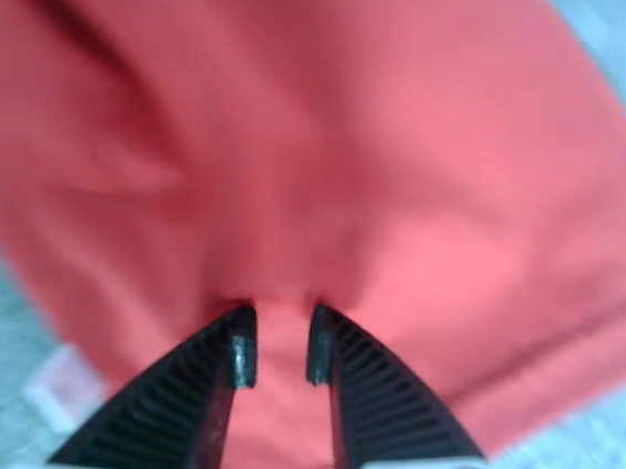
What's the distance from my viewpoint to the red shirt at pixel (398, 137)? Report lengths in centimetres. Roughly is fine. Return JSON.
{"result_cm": 13}
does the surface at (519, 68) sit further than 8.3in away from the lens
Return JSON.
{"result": false}
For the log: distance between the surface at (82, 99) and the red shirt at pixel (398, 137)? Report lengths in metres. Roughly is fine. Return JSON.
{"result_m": 0.08}
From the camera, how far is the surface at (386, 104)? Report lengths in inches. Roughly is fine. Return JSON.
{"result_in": 5}
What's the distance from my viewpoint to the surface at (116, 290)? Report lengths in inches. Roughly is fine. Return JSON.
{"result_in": 5}
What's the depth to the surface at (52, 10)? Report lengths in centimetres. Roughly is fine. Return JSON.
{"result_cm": 12}
